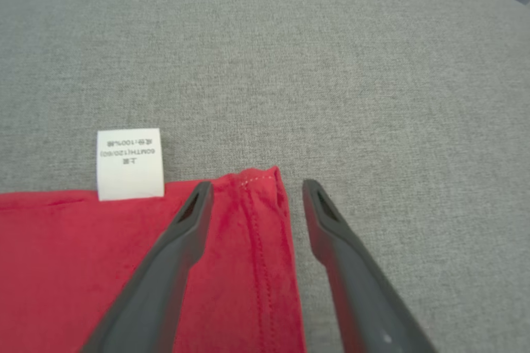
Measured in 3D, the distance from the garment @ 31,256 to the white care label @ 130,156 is 6.0 cm.
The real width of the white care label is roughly 2.6 cm.
